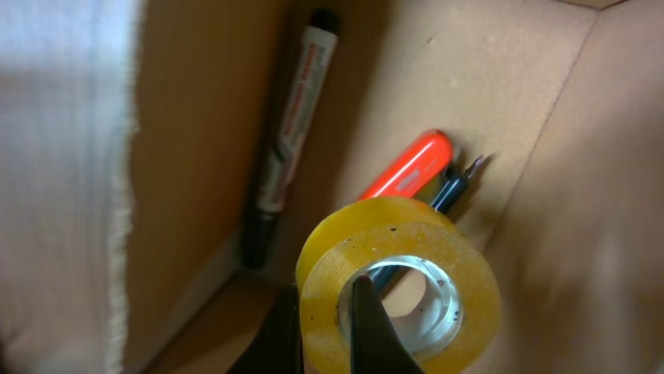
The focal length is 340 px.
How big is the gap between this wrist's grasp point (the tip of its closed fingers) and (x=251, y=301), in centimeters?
12.0

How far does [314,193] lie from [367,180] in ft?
0.101

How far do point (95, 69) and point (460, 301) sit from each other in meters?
0.228

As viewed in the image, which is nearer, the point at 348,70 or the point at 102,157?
the point at 348,70

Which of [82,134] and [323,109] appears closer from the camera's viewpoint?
[323,109]

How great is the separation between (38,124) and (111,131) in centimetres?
5.5

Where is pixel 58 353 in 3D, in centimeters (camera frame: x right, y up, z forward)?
(-22.0, -13.7, 27.1)

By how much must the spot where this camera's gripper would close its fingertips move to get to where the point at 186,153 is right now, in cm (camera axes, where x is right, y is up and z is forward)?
(-5.2, 4.7, 2.8)

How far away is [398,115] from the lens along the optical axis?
0.563ft

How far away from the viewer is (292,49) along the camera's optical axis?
0.172 meters

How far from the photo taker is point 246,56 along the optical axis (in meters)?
0.145

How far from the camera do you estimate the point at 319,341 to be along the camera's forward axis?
0.291 feet

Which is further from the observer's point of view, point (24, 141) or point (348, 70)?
point (24, 141)

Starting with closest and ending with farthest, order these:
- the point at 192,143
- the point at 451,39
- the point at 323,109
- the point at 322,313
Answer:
the point at 322,313, the point at 192,143, the point at 451,39, the point at 323,109

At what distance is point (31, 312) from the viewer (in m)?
0.265

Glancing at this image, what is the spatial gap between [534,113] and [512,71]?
0.074ft

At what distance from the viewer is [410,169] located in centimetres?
16.1

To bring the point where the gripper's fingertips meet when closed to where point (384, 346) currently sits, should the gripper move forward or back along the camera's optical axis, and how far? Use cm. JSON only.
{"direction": "back", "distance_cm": 3.6}

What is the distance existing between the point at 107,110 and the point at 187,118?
0.124 metres

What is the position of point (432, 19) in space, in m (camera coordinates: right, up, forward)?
(0.048, 0.077, 0.156)

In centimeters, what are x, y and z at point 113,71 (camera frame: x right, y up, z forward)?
(-12.7, 6.7, 19.6)

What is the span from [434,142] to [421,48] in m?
0.046

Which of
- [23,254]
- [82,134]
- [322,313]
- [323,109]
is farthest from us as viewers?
[23,254]

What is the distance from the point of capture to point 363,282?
3.54 inches

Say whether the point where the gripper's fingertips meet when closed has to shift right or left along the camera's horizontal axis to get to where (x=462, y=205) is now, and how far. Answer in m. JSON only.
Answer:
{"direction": "right", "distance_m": 0.070}

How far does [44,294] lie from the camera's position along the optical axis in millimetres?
256

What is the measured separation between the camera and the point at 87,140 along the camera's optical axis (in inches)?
8.35
